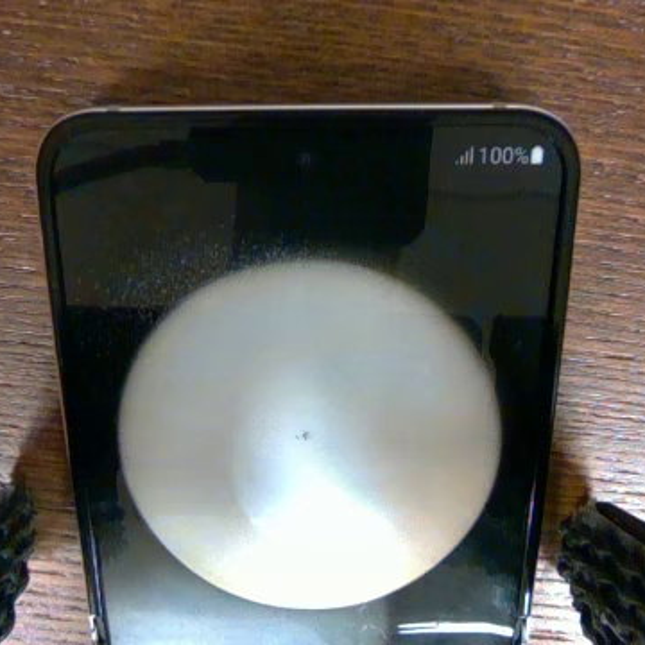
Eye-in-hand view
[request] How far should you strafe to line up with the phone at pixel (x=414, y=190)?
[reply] From here, 1.4 centimetres right.
